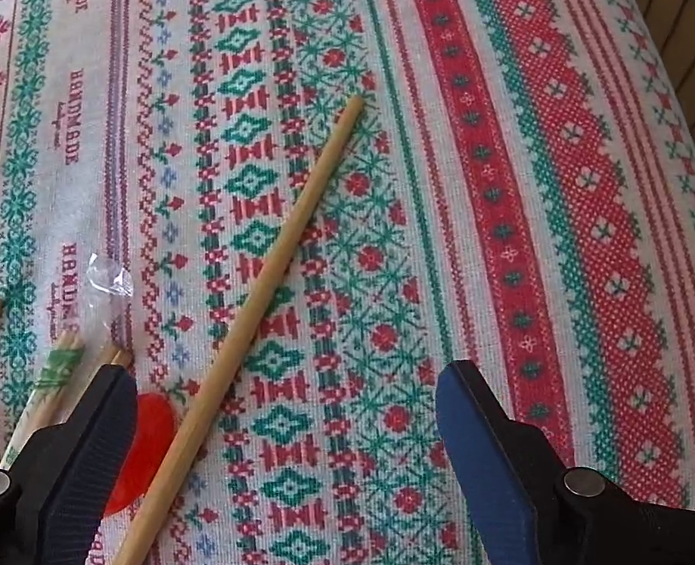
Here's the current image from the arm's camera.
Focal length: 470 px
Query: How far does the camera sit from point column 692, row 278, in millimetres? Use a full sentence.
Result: In this image, the depth of point column 692, row 278 is roughly 136 mm.
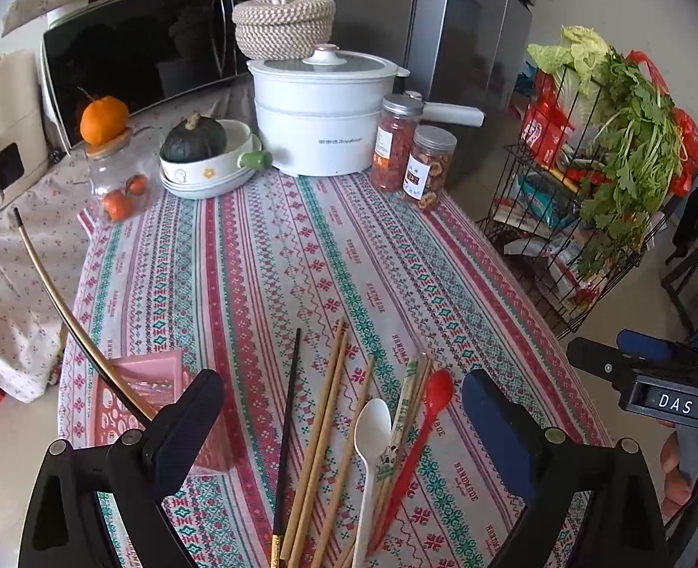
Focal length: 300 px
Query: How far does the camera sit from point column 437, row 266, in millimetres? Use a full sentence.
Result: In this image, the depth of point column 437, row 266 is roughly 375 mm.
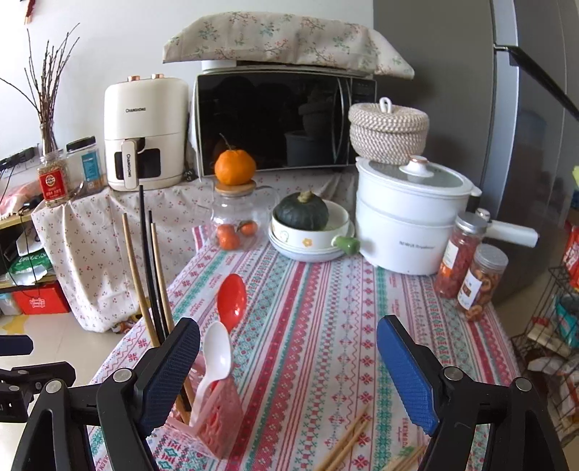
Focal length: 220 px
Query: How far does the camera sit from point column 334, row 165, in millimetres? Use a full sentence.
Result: In this image, the depth of point column 334, row 165 is roughly 694 mm.
